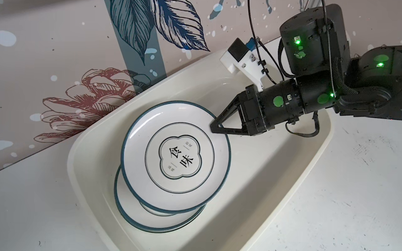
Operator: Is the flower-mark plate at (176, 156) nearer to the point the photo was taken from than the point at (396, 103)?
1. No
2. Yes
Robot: 1.
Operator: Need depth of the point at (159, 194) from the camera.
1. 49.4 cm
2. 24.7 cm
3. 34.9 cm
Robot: 3.
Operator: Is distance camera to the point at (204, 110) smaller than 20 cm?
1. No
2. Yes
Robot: 1.
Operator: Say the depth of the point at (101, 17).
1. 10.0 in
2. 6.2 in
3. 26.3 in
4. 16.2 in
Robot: 4.
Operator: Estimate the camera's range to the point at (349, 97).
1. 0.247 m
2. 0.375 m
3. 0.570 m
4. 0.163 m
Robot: 1.
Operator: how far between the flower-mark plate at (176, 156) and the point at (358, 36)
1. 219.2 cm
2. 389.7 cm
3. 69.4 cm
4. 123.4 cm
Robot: 3.
